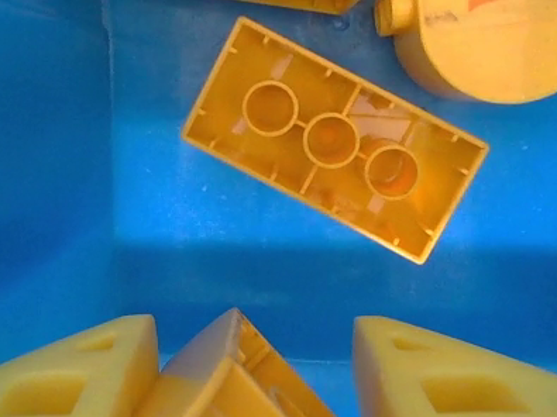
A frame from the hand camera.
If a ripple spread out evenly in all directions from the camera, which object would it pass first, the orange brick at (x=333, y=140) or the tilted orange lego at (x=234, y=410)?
The tilted orange lego
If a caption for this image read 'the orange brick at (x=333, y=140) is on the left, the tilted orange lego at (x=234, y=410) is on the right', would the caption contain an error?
Yes
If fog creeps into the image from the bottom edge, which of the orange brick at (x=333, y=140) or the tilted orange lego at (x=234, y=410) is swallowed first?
The tilted orange lego
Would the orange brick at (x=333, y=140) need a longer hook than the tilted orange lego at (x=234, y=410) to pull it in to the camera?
Yes
